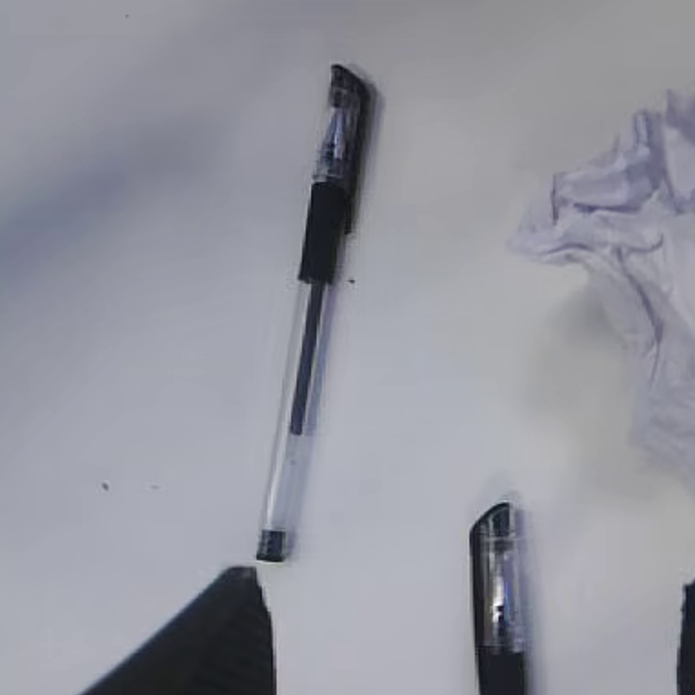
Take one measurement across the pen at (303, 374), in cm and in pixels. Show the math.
Real span ~ 15.0 cm
Edges: (272, 560), (353, 76)
Span in pixels = sqrt((353 - 272)**2 + (560 - 76)**2) = 491 px
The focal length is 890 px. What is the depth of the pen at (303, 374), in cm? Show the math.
Distance = focal length * real span / span in pixels = 890 * 15.0 / 491 = 27.2 cm
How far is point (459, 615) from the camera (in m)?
0.247
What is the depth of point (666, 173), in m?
0.202
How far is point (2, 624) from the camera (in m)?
0.282
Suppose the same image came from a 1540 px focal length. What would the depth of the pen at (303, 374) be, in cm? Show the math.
Distance = focal length * real span / span in pixels = 1540 * 15.0 / 491 = 47.0 cm
